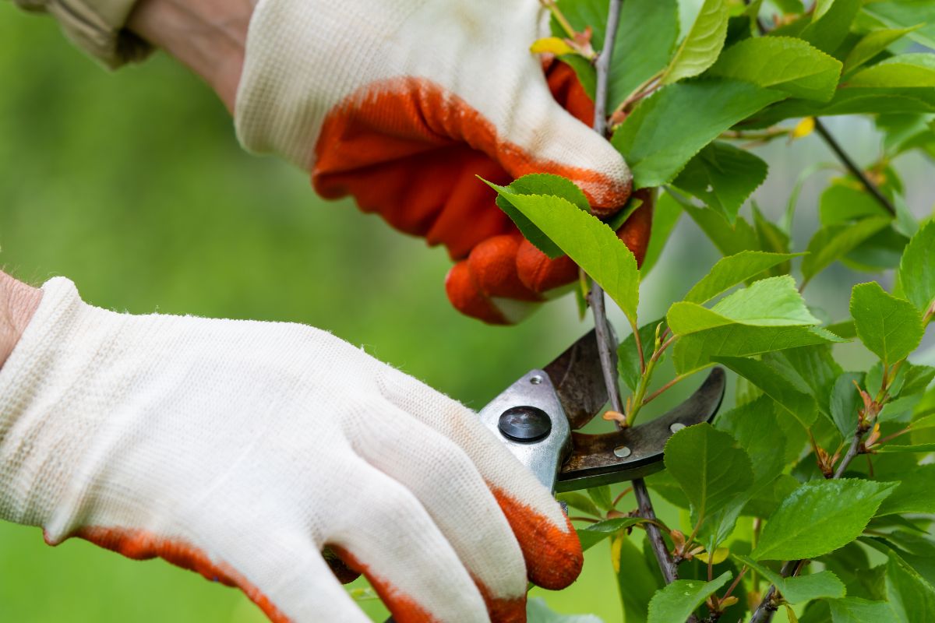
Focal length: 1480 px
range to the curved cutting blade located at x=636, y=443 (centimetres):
49.0
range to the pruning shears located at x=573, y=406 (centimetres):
52.7
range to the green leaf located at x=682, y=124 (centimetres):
49.5
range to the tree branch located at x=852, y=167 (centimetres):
61.2
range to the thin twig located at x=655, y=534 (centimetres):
47.0
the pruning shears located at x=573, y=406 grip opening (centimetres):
5.2
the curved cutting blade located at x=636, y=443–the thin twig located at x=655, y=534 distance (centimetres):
3.4
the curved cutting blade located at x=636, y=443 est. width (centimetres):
1.6
